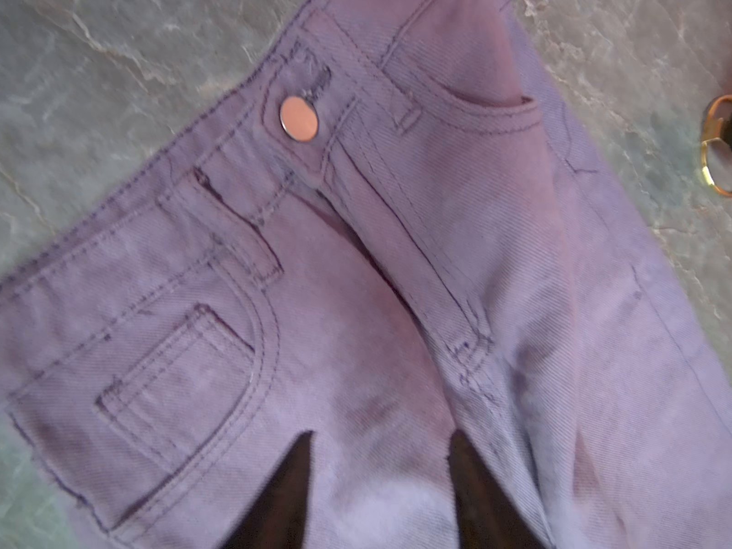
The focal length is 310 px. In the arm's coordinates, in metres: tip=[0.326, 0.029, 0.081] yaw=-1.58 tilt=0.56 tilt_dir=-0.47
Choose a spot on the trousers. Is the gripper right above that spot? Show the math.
Trousers: pixel (382, 284)
Spot straight below the gripper: (344, 384)
Offset right in the picture ≈ 0.020 m
Offset up in the picture ≈ 0.046 m
Picture right, in the arm's axes = (cos(yaw), sin(yaw)) = (cos(-1.58), sin(-1.58)) = (-0.009, -1.000)
Picture up, in the arm's axes = (-sin(yaw), cos(yaw)) = (1.000, -0.009)
Move = offset right · picture right + offset up · picture up = 0.020 · (-0.009, -1.000) + 0.046 · (1.000, -0.009) = (0.046, -0.020) m
Target = tip + move = (0.326, 0.029) + (0.046, -0.020) = (0.372, 0.009) m
Length of the move = √(0.046² + (-0.020)²) = 0.050 m
Lined up (within 0.02 m)? 0.050 ≥ 0.02, so no
